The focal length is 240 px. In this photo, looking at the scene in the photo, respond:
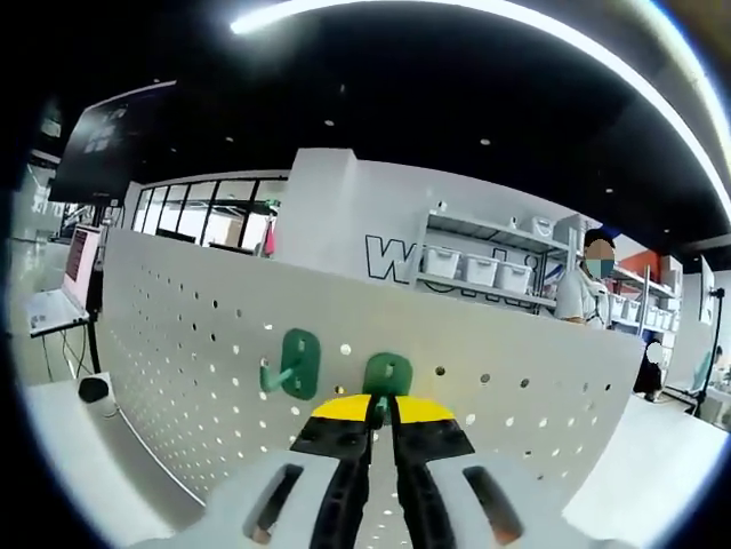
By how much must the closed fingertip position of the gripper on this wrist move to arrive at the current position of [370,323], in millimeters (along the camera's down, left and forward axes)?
(-33, 15, -4)

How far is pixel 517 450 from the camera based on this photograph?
106 mm

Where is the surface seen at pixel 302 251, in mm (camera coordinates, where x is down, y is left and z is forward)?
(-318, 833, 2550)

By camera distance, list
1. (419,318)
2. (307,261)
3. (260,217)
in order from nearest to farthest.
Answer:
(419,318) < (307,261) < (260,217)

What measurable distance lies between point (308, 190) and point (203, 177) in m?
3.224

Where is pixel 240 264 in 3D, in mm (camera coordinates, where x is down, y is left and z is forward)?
(-10, 90, 140)

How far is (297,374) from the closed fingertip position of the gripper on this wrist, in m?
0.059

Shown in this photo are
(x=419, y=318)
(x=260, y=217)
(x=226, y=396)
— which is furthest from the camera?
(x=260, y=217)

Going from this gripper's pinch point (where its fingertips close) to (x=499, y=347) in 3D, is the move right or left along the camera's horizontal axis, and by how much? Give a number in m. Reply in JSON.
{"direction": "right", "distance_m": 0.052}

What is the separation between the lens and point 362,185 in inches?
105.70

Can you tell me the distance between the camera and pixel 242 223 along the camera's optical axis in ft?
11.592

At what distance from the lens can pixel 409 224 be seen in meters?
2.586

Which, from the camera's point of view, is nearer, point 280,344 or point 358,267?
point 280,344

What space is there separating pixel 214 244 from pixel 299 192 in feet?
6.828

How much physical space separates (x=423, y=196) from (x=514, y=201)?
112.5 centimetres

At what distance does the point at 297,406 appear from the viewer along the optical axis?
0.426ft

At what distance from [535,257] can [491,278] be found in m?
1.027

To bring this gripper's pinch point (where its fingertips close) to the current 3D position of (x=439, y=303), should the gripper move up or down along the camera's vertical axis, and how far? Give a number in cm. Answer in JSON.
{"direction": "up", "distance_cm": 4.4}

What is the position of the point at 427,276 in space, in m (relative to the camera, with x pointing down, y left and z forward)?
(-0.033, -0.417, 2.013)

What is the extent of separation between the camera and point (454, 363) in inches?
4.56

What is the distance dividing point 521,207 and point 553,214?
493 millimetres

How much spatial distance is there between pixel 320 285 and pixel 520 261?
112.38 inches

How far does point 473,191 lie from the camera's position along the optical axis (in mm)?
2526

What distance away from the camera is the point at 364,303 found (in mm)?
124

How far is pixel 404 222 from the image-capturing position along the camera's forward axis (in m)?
2.594

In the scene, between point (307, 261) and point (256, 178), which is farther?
point (256, 178)

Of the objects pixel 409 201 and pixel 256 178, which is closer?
pixel 409 201
